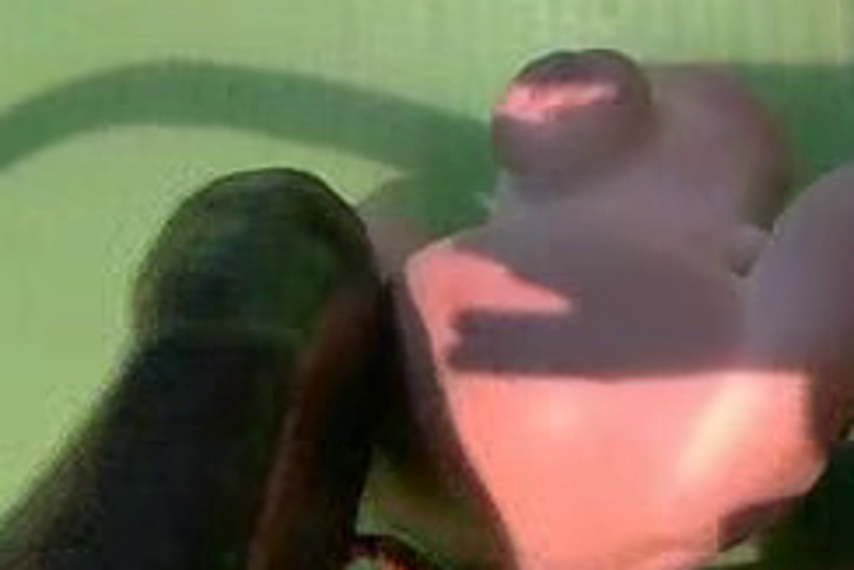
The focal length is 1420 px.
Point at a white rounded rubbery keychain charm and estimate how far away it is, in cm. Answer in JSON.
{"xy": [656, 344], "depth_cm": 8.9}
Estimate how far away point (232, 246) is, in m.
0.084
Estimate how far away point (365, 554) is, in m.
0.103
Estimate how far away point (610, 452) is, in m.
0.089
